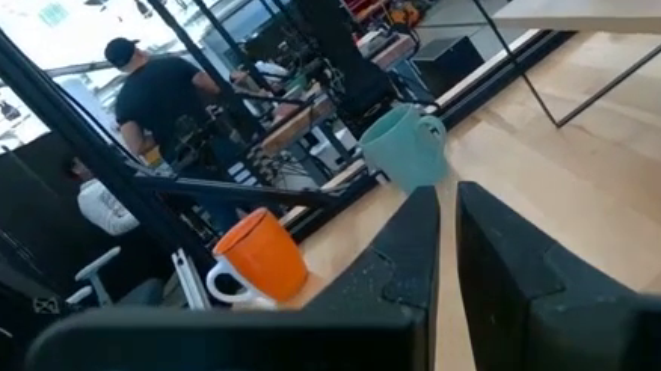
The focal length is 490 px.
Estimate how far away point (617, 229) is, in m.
0.362
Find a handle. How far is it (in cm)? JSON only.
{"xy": [242, 297], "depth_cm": 63.2}
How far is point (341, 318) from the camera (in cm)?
3.5
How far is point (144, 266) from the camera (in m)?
3.065
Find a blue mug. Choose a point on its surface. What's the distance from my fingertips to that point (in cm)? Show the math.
Where the fingertips would meet: at (443, 209), depth ≈ 10.9 cm
Blue mug: at (403, 141), depth ≈ 60.7 cm
Ahead = object depth - fingertip depth = 60.7 - 10.9 = 49.8 cm
Right of the fingertips ≈ -0.1 cm
Down from the fingertips ≈ 0.0 cm
Distance = √(ahead² + right² + down²) = √(49.8² + (-0.1)² + 0.0²) = 49.8 cm
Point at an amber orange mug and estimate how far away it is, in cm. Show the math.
Position in the image: (255, 252)
Edge pixels: (223, 301), (289, 235)
Size in the image = √((289 - 223)² + (301 - 235)²) = 93 px
Real size ≈ 11.6 cm
Depth = focal length · real size / size in the image = 490 · 11.6 / 93 = 61.1 cm
